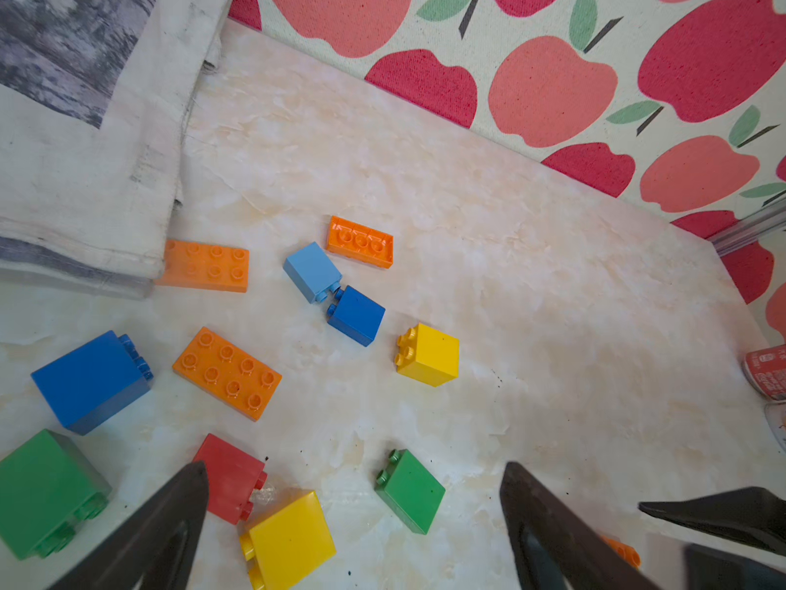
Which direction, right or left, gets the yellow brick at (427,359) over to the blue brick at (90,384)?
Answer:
Left
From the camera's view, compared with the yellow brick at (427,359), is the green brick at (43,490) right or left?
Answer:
Left
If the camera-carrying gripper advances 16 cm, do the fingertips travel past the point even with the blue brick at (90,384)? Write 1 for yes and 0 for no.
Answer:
1
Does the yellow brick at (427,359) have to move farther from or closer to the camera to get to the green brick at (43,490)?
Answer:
Closer
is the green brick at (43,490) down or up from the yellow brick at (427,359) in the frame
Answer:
Down
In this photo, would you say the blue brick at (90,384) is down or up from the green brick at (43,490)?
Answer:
Up
